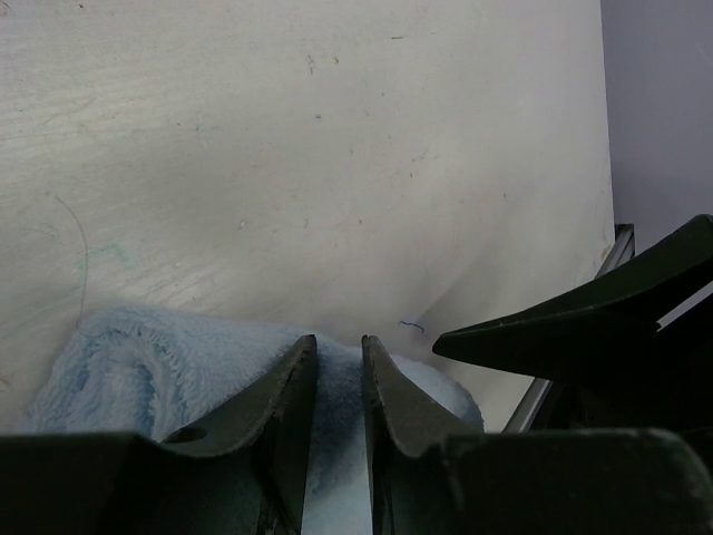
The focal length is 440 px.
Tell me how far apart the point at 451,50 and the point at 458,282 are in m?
0.13

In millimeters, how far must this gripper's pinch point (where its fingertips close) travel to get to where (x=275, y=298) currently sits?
32

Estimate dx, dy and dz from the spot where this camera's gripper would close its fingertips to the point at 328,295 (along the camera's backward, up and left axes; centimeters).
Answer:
(-3.4, 1.4, 0.7)

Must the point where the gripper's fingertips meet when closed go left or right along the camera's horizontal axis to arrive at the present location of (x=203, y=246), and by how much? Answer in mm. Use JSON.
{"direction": "left", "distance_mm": 44}

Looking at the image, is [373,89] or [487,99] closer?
[373,89]

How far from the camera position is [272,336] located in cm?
14.2

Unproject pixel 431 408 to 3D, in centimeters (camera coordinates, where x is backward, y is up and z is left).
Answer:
(-8.6, -2.7, -1.3)

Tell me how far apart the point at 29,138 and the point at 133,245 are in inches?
1.38

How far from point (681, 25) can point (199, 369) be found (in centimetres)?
61.6

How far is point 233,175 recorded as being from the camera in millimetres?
147

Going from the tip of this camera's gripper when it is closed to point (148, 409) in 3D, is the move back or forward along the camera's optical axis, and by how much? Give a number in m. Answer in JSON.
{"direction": "back", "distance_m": 0.035}

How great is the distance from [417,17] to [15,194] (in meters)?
0.20

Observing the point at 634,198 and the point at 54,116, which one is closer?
the point at 54,116

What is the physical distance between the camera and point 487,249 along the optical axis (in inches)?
11.46

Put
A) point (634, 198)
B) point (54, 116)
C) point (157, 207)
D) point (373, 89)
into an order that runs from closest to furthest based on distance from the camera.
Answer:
point (54, 116), point (157, 207), point (373, 89), point (634, 198)

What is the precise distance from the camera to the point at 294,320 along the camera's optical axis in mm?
170

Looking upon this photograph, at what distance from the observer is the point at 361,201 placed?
7.69 inches

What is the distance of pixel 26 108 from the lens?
0.10 m

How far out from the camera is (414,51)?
0.22 metres

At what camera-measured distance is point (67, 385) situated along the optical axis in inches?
4.30

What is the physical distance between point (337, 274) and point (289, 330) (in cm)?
4.1

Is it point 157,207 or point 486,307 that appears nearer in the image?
point 157,207

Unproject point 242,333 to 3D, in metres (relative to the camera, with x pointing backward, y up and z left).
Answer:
(-0.135, -0.019, 0.038)

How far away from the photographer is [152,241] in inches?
5.03

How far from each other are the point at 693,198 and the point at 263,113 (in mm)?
604

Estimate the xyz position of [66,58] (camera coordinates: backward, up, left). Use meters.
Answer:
(-0.109, 0.054, 0.076)

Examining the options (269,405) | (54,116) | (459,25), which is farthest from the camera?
(459,25)
